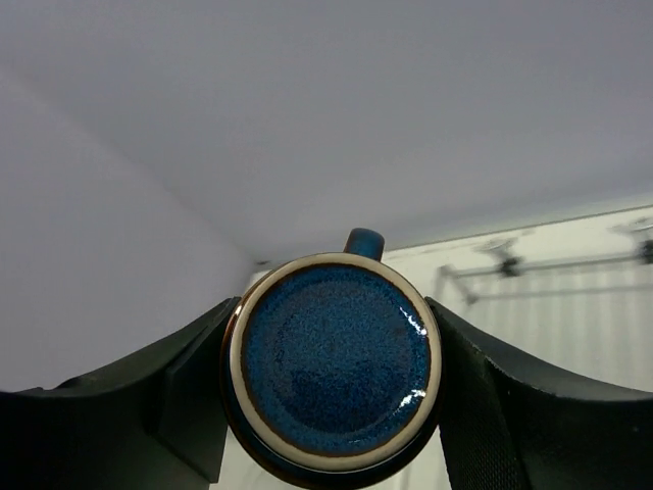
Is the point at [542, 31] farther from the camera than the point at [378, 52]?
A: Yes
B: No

B

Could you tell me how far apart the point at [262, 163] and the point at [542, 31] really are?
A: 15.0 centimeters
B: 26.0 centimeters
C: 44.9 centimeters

C

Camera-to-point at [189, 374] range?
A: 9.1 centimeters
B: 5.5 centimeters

A

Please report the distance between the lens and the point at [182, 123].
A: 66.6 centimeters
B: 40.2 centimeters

A

